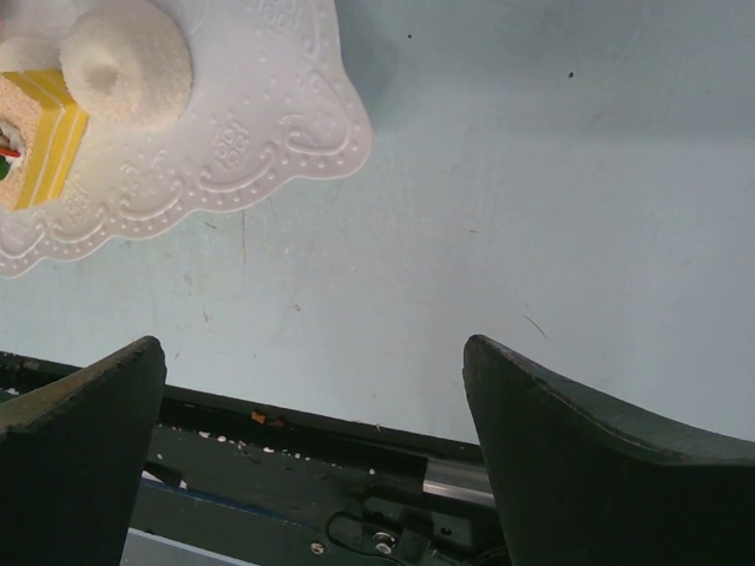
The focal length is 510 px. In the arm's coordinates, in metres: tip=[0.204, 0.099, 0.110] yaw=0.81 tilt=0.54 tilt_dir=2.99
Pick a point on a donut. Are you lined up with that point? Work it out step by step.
Donut: at (123, 47)
Spot straight below the gripper: (387, 227)
Offset right in the picture ≈ -0.106 m
Offset up in the picture ≈ 0.080 m
Picture right, in the arm's axes = (cos(yaw), sin(yaw)) = (cos(0.81), sin(0.81)) = (0.689, 0.724)
Picture up, in the arm's axes = (-sin(yaw), cos(yaw)) = (-0.724, 0.689)
Move = offset right · picture right + offset up · picture up = -0.106 · (0.689, 0.724) + 0.080 · (-0.724, 0.689) = (-0.131, -0.022) m
Target = tip + move = (0.204, 0.099) + (-0.131, -0.022) = (0.073, 0.077) m
Length of the move = √((-0.131)² + (-0.022)²) = 0.133 m
Lined up (within 0.02 m)? 0.133 ≥ 0.02, so no
